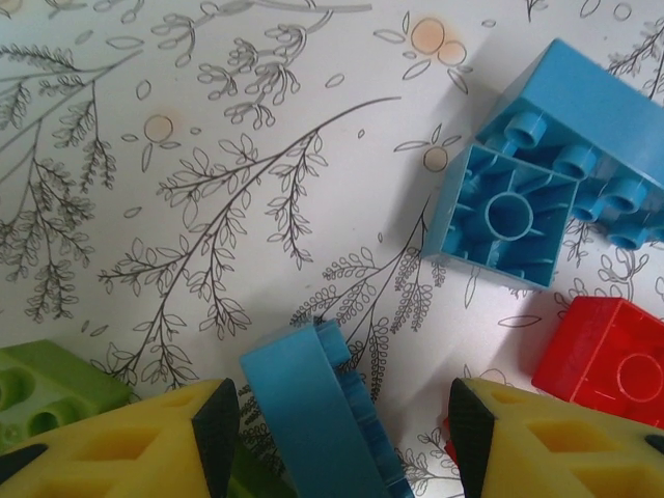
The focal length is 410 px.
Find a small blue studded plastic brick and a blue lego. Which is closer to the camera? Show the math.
Small blue studded plastic brick: pixel (503, 206), depth ≈ 11.3 cm
Blue lego: pixel (335, 446), depth ≈ 9.1 cm
Depths: 9.1 < 11.3
Answer: blue lego
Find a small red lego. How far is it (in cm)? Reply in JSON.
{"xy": [603, 362], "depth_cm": 11.4}
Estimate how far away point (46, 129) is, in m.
0.127
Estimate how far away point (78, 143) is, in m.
0.127
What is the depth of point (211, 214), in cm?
12.7
